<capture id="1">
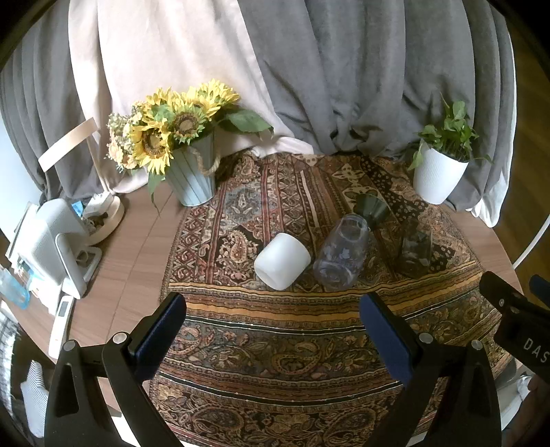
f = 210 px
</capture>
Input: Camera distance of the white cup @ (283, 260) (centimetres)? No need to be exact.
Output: 30 centimeters
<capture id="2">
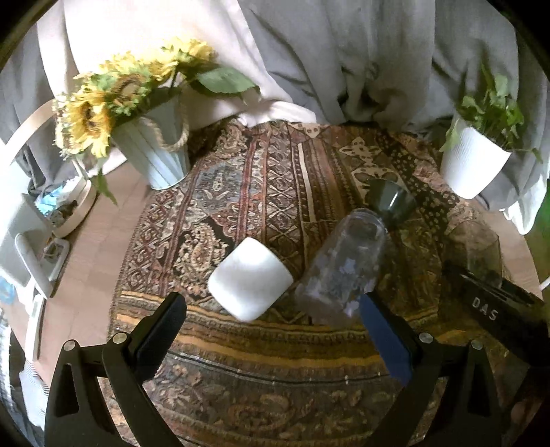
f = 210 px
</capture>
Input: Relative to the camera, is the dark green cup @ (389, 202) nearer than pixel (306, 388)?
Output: Nope
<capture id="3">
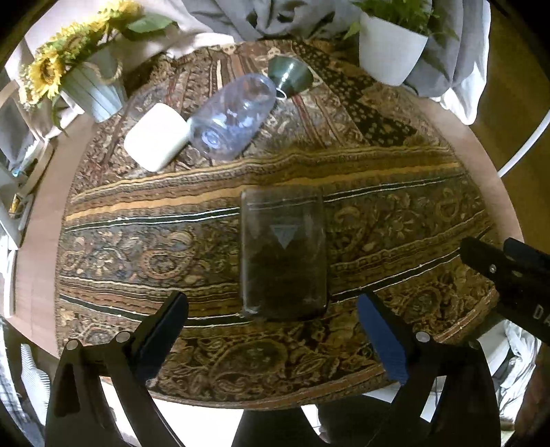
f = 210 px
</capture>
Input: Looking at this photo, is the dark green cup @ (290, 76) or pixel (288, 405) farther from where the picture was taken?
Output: The dark green cup @ (290, 76)
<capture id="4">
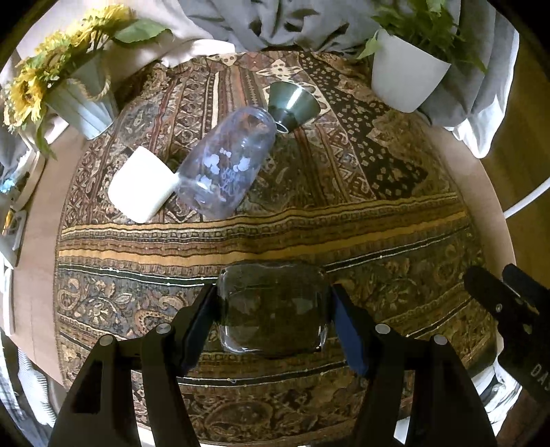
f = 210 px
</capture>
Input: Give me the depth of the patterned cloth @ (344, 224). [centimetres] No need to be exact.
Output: 22 centimeters
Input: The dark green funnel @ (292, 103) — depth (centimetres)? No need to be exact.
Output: 23 centimeters
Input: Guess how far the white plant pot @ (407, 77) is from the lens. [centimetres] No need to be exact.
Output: 23 centimeters
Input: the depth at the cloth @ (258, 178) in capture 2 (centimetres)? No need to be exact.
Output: 35 centimeters
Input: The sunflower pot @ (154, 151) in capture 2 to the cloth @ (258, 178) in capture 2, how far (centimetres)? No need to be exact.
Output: 19 centimeters
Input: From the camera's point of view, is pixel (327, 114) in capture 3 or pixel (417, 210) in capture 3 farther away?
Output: Pixel (327, 114) in capture 3
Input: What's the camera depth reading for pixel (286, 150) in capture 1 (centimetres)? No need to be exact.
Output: 56 centimeters
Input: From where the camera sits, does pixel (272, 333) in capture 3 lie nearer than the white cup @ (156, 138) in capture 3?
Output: Yep
